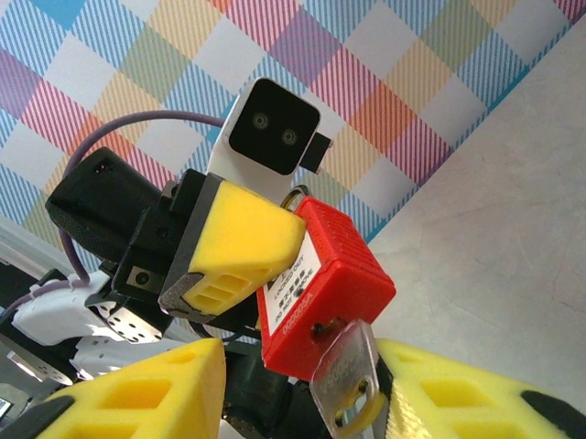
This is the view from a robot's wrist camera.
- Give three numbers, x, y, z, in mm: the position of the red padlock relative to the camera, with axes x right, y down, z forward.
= [9, 14, 90]
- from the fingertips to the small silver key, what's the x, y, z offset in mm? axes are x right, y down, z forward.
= [12, 0, -8]
